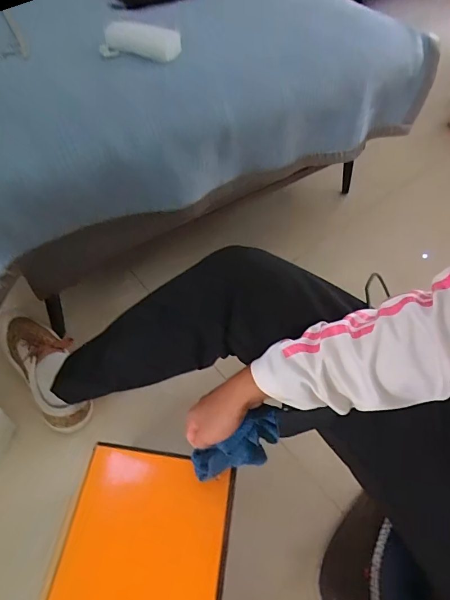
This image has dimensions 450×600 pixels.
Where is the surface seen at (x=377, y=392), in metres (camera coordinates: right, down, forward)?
(0.151, 0.091, 0.389)

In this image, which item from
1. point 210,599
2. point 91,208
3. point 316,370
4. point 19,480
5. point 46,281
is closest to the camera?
point 316,370

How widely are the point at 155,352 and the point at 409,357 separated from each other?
1.335 ft

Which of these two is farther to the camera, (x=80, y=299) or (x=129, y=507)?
(x=80, y=299)

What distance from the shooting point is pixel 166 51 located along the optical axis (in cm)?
68.3

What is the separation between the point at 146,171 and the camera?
639 mm

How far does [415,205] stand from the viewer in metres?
1.512

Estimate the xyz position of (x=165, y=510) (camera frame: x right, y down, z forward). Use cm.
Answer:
(-7.5, 26.3, 49.3)

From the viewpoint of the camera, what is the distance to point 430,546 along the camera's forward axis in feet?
1.392

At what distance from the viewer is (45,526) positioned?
33.63 inches

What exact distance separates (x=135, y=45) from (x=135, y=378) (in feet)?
1.829

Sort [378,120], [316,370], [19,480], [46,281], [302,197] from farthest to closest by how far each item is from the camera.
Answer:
[302,197]
[378,120]
[19,480]
[46,281]
[316,370]

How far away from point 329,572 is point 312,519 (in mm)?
89

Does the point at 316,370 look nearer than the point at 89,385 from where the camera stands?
Yes

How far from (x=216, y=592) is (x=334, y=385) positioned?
287 mm

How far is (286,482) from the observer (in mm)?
719

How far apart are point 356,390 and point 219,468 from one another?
0.203 meters

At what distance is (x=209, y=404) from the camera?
0.481 m

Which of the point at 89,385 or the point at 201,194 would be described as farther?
the point at 201,194

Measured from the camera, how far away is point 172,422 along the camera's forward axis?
952mm

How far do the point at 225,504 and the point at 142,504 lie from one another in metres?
0.105

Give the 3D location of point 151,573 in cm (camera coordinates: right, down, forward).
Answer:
(-8.7, 32.2, 46.4)

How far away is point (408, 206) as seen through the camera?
150.5 cm
